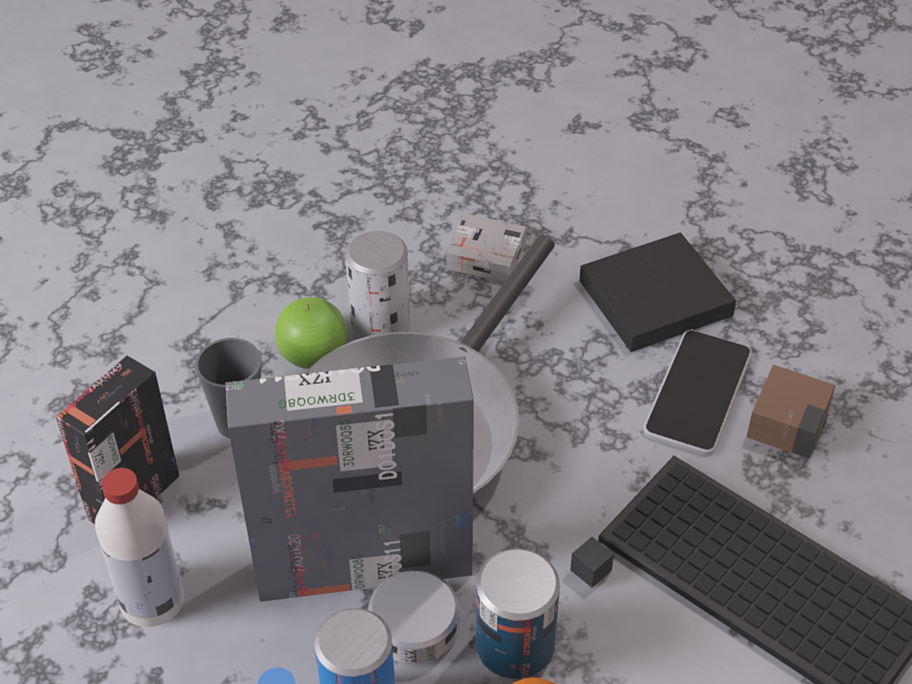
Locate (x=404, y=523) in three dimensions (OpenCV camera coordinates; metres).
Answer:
(-0.047, 0.166, 1.378)

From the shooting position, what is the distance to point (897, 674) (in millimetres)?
1372

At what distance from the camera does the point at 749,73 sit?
1.987 m

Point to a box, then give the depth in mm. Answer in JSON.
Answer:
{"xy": [118, 434], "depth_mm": 1415}

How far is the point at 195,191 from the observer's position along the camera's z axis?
1833 mm

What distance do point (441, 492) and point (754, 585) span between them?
32.5cm

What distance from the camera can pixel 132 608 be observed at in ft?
4.596

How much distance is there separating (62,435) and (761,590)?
0.676 m

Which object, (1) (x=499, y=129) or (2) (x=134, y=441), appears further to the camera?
(1) (x=499, y=129)

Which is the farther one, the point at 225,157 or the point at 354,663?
the point at 225,157

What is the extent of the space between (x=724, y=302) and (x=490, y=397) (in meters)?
0.294

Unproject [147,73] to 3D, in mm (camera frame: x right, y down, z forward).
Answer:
(-409, -356, 1991)

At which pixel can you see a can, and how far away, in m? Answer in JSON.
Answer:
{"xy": [378, 284], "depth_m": 1.582}

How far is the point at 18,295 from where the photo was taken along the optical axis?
1.716 metres

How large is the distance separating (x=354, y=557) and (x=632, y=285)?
19.08 inches

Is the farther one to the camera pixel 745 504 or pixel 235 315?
pixel 235 315

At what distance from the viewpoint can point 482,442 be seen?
1565mm

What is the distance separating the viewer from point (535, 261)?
165.6 centimetres

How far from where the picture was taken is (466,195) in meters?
1.828
